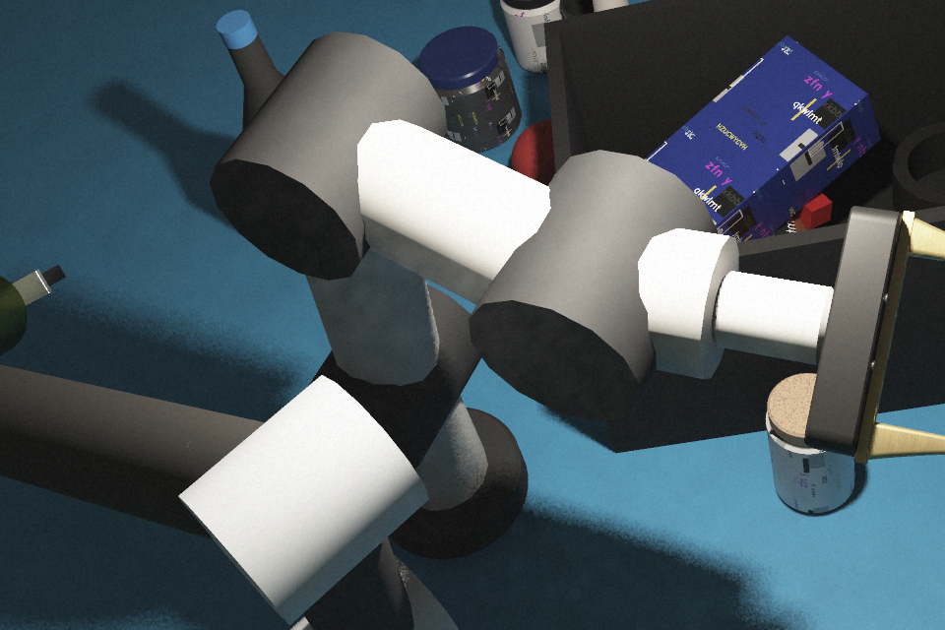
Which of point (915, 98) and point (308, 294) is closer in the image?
point (915, 98)

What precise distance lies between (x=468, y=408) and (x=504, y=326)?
442mm

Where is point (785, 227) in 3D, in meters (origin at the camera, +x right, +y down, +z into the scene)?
(0.259, -0.072, 1.074)

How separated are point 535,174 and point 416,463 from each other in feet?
1.305

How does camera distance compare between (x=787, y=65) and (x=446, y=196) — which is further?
(x=787, y=65)

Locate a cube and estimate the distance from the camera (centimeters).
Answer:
(815, 211), 106.4 centimeters

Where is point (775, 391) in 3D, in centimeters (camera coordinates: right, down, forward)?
(22.2, 5.6, 95.2)

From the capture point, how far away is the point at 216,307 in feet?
4.304

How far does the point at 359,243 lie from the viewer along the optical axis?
2.409 ft

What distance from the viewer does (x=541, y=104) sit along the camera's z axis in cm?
138.0

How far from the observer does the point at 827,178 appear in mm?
1061

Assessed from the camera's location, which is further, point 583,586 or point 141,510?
point 583,586

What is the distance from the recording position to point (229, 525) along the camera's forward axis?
58.2cm

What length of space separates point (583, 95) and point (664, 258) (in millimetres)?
523

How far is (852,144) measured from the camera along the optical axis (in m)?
1.049

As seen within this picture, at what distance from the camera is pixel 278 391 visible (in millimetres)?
1221

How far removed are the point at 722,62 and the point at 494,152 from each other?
0.299m

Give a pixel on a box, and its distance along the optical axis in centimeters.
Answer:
(771, 141), 103.2 centimeters

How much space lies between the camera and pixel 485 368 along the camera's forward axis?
1.175 meters
